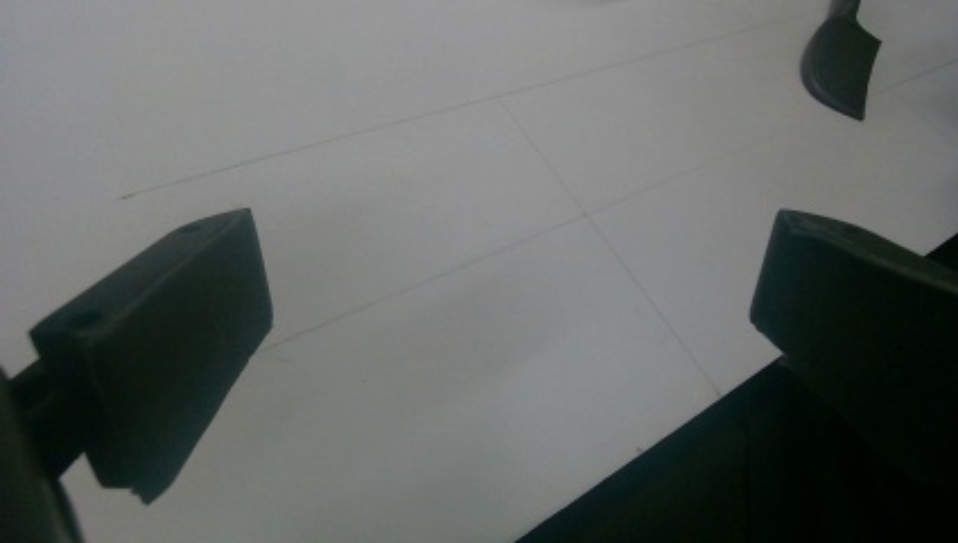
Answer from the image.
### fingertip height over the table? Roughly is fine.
About 107 mm

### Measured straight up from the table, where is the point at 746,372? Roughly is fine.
About 0 mm

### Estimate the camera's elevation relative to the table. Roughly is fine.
About 196 mm

